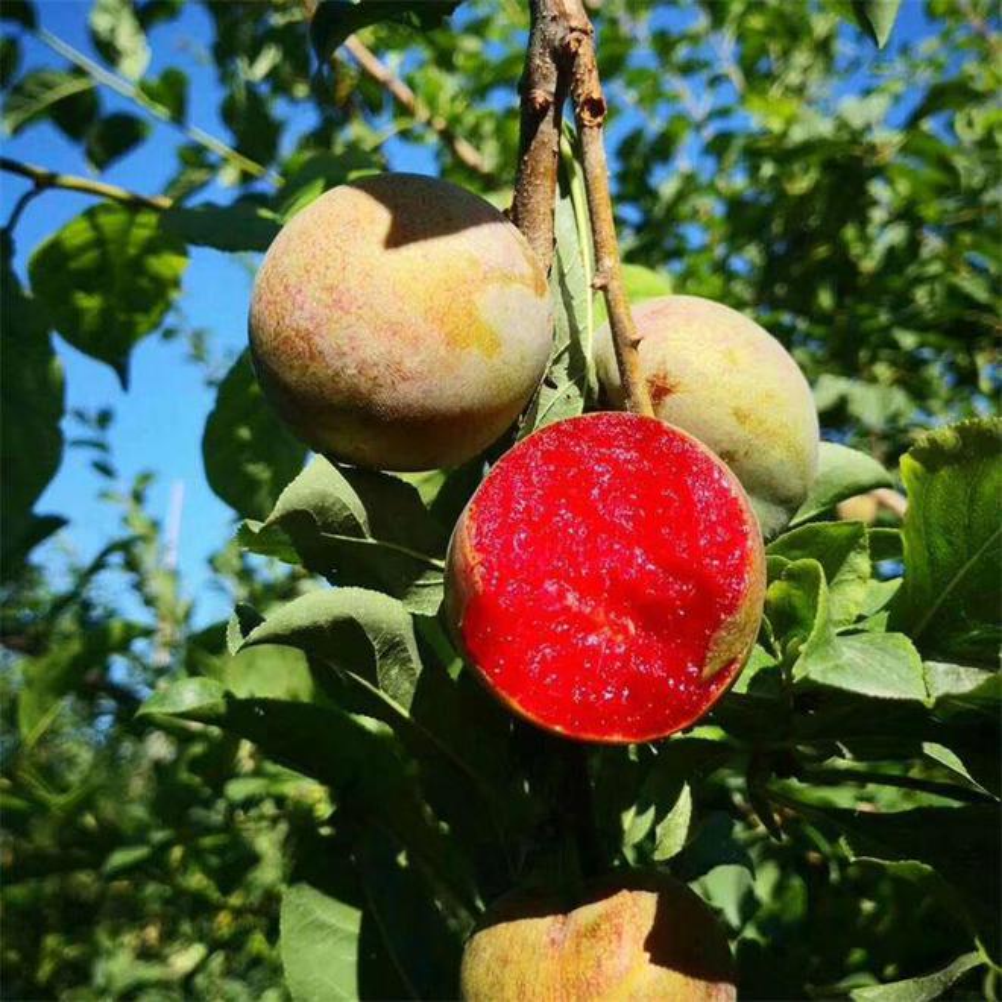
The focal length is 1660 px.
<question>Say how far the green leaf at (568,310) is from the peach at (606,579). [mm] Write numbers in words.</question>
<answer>Sixty-five millimetres</answer>
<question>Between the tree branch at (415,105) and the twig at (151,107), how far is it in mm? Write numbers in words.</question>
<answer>One hundred eight millimetres</answer>
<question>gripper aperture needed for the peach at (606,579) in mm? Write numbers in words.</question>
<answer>Fifty-eight millimetres</answer>
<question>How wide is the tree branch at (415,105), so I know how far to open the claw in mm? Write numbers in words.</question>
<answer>Six millimetres</answer>
